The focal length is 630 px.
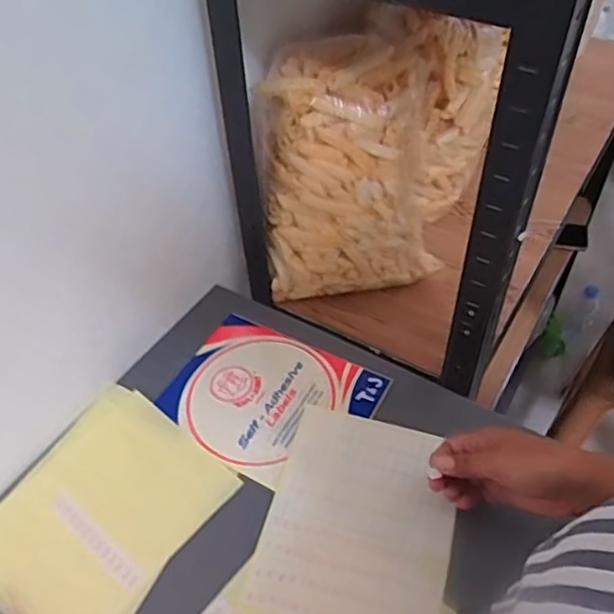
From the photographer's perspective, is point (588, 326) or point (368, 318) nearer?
point (368, 318)

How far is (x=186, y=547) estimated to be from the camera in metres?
0.557

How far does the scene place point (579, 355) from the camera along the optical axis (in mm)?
1669

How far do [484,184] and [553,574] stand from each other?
0.964ft

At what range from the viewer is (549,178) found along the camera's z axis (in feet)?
3.097

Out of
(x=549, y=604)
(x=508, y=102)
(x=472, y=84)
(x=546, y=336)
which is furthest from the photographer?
(x=546, y=336)

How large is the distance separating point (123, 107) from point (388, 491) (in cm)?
45.3

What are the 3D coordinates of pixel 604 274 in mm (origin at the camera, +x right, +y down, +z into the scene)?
(722, -78, 1525)

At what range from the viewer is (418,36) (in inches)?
25.98

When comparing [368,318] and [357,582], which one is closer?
[357,582]

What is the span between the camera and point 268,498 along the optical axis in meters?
0.583

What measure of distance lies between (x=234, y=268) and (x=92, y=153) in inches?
7.99

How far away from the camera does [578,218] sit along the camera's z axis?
128.7cm

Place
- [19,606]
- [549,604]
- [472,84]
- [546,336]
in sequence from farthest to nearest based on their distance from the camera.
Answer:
[546,336] > [472,84] > [19,606] > [549,604]

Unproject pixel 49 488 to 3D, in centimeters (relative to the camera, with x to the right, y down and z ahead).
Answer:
(-23.5, 16.6, 57.4)

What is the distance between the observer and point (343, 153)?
24.37 inches

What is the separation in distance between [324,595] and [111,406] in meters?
0.281

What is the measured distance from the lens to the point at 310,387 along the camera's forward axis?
654 millimetres

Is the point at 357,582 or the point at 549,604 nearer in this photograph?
the point at 549,604

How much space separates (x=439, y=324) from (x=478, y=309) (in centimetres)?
15.1

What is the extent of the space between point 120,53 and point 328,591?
517 millimetres

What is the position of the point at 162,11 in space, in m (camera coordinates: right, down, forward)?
(-0.130, -0.266, 0.565)

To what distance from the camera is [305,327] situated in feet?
2.374
